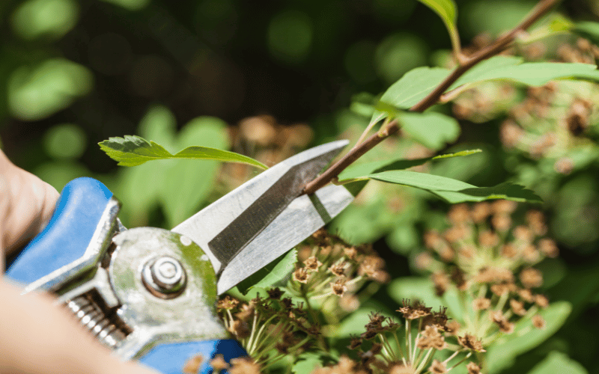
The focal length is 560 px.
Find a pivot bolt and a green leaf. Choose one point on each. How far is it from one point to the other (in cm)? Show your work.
Pivot bolt: at (164, 277), depth ≈ 14.8 cm
Green leaf: at (455, 188), depth ≈ 14.7 cm
Gap across the image ≈ 8.1 cm
Depth gap = 14.8 - 14.7 = 0.1 cm
Total distance = √(gap across the image² + depth gap²) = √(8.1² + 0.1²) = 8.1 cm
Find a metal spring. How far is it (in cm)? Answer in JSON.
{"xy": [96, 321], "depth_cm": 14.2}
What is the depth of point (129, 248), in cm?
15.2
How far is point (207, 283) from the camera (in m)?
0.15
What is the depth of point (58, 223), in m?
0.15
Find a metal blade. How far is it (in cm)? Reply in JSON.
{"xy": [253, 205], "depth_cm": 16.2}
